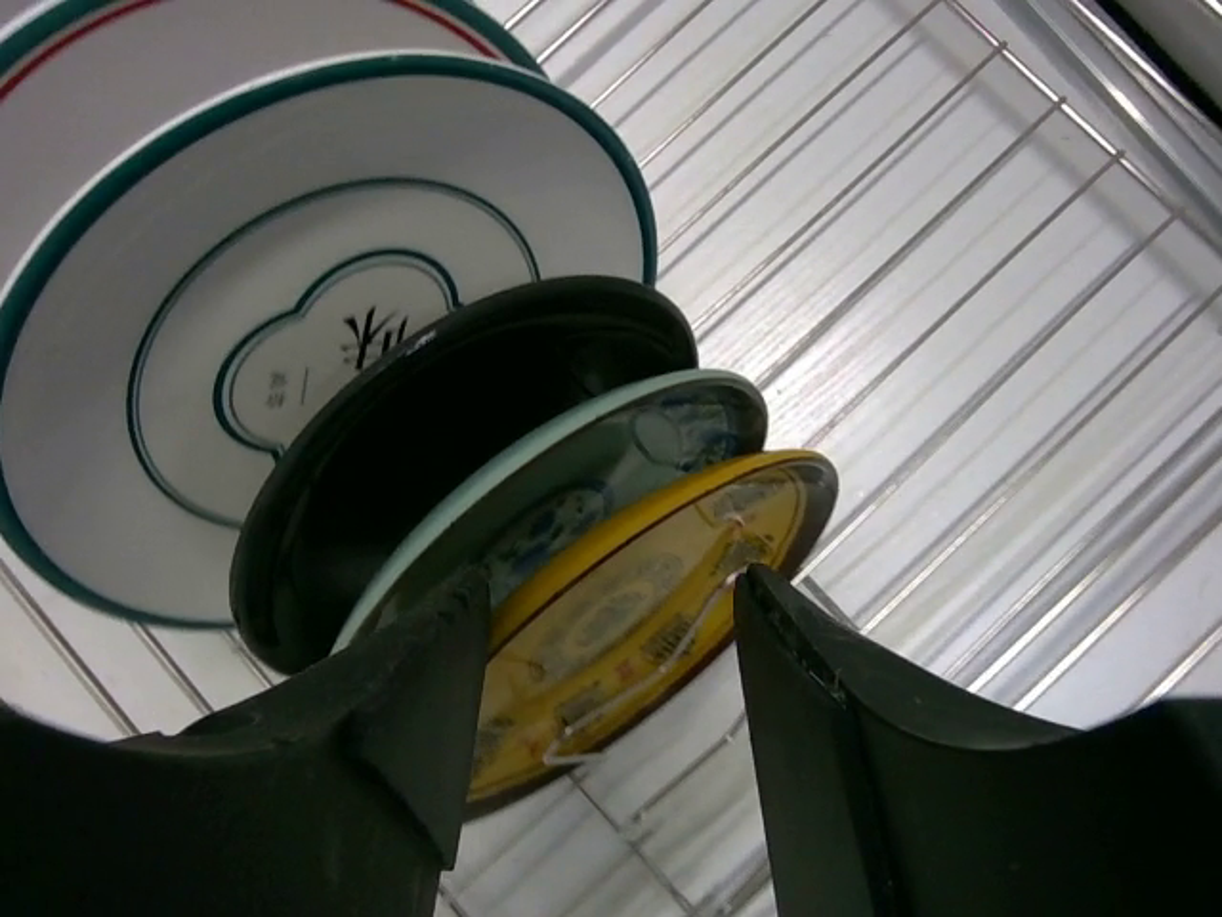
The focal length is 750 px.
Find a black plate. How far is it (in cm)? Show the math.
Location: (430, 449)
Endpoints: (231, 601), (634, 285)
Apparent size = √((634 - 231)² + (601 - 285)²) = 512 px
Physical size ≈ 12.0 cm
Depth = focal length × physical size / apparent size = 750 × 12.0 / 512 = 17.6 cm
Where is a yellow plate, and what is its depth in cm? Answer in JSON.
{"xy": [640, 631], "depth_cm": 21.6}
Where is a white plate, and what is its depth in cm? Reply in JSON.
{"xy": [287, 287], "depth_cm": 17.2}
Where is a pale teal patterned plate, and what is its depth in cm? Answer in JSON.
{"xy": [573, 501], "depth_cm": 16.5}
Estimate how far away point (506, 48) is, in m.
0.18
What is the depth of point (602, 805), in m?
0.28
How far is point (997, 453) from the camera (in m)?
0.28
